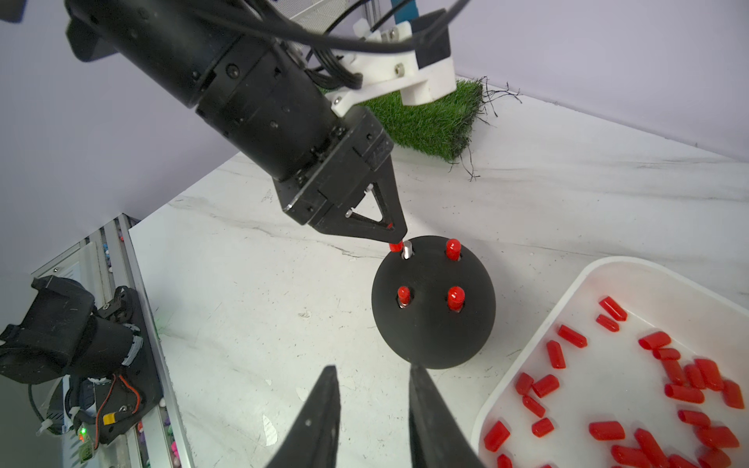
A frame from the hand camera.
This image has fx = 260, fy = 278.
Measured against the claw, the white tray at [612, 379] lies right.
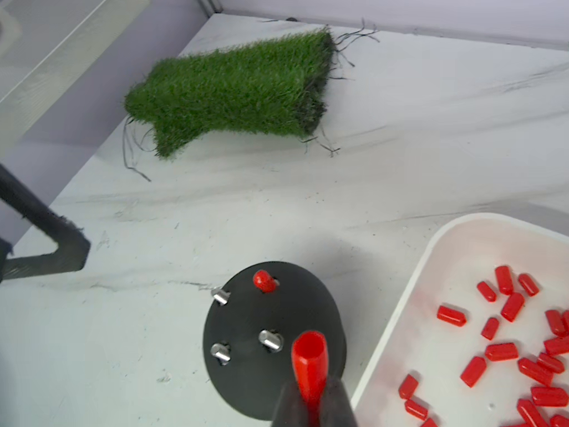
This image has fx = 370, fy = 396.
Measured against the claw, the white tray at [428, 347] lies right.
